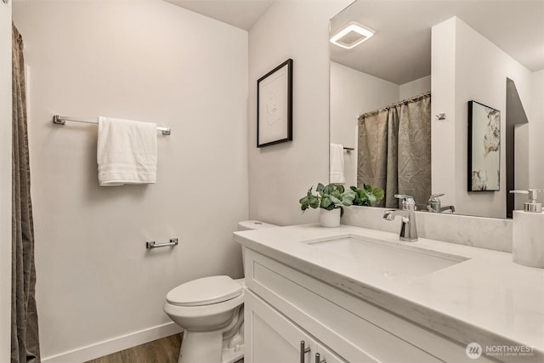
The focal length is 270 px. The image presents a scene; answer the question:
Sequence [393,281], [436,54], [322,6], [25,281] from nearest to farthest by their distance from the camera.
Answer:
1. [393,281]
2. [436,54]
3. [25,281]
4. [322,6]

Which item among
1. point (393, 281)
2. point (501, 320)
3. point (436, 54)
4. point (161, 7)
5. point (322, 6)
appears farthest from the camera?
point (161, 7)

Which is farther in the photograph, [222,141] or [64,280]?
[222,141]

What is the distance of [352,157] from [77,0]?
5.79 ft

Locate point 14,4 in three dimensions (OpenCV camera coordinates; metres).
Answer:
(-1.32, -0.91, 1.39)

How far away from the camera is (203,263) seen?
6.31 ft

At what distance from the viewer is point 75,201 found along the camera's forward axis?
4.99 ft

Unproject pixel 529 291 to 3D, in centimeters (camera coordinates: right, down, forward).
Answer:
(48, 21, 51)

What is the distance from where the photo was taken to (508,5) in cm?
82

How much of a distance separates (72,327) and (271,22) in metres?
2.25

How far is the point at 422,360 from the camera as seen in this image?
1.58 ft

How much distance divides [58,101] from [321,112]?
1452mm

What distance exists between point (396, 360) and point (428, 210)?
64 cm

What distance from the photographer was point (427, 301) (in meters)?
0.47

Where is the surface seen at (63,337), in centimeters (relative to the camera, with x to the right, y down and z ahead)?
(-116, 87, 149)

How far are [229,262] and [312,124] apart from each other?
119cm

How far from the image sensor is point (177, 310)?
1.33 metres

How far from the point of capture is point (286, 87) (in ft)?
5.53

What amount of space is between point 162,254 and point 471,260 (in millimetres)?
1666

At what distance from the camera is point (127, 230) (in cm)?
167

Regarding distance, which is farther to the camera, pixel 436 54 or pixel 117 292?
pixel 117 292

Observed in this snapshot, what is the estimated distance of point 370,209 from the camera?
1229mm

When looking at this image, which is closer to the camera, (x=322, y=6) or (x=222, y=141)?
(x=322, y=6)
